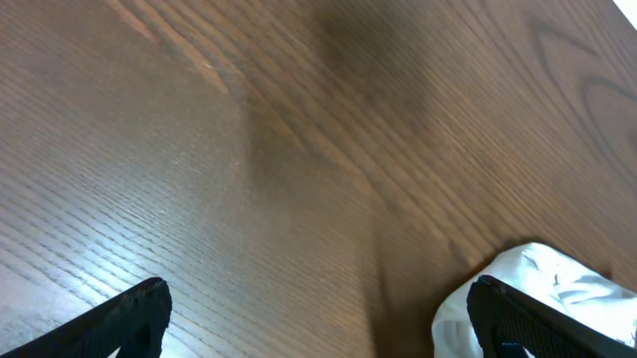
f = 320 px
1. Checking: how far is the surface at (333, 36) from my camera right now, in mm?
269 millimetres
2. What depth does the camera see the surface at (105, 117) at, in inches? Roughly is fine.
9 inches
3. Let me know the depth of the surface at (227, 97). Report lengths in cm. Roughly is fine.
25 centimetres
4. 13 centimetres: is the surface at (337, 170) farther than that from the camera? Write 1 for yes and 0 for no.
1
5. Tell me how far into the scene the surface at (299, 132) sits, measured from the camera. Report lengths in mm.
263 millimetres
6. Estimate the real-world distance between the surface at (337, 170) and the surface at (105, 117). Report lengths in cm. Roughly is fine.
18 centimetres
